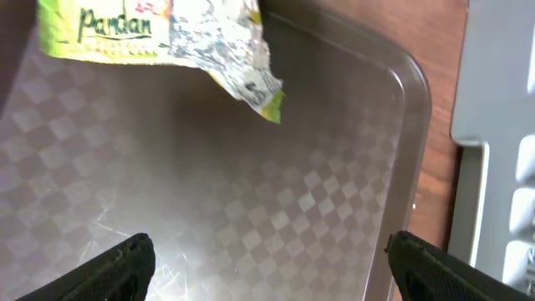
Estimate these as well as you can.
Query: Looking at the wrist camera feed, what's the up/down separation between the wrapper @ (167,33) and the gripper's pointing line?
[A] 6 centimetres up [B] 6 centimetres down
Result: A
Query: How far forward until the jaws are level with the wrapper @ (167,33)?
[A] 17 centimetres [B] 12 centimetres
Result: B
Query: Moving forward 23 centimetres along where it's aimed, does the hand stay short of the brown tray @ (335,167)?
[A] No [B] Yes
Result: A
Query: Where does the brown tray @ (335,167) sit laterally compared with the fingertips?
[A] 5 centimetres left [B] 5 centimetres right
Result: B
Query: Sideways adjustment for the wrapper @ (167,33)?
[A] 6 centimetres right [B] 6 centimetres left
Result: B
